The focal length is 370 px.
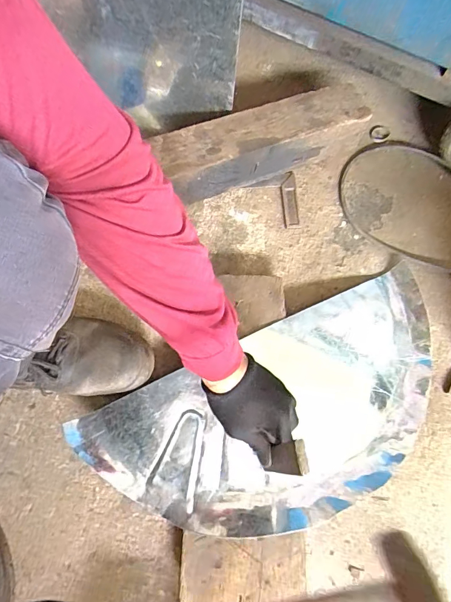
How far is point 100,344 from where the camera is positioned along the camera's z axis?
1.760 ft

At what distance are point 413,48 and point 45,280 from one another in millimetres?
664

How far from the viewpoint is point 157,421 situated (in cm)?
53.2

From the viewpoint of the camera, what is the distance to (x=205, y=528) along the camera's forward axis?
472mm

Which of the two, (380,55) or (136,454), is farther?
(380,55)

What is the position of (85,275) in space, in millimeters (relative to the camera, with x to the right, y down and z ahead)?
(-239, -43, 633)

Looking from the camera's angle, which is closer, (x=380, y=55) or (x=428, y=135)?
(x=380, y=55)

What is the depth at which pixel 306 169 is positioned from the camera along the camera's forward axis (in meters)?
0.69

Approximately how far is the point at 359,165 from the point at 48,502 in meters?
0.75

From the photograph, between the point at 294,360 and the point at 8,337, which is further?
the point at 294,360

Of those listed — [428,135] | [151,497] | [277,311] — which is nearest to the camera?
[151,497]

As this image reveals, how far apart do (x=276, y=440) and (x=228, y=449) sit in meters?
0.10

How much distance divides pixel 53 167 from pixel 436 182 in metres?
0.67

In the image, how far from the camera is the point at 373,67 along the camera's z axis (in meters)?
0.62

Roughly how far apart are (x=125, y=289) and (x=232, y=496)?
0.32 meters

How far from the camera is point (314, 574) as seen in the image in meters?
0.51

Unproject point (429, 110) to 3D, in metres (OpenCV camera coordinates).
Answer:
(0.353, -0.330, 0.642)

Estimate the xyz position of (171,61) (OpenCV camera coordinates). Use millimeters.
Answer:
(-89, -394, 611)

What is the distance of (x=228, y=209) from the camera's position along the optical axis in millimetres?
676

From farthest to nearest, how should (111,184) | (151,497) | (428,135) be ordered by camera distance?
(428,135), (151,497), (111,184)

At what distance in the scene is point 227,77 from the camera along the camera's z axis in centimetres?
59.7

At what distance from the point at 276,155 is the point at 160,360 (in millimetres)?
385

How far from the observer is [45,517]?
0.53m
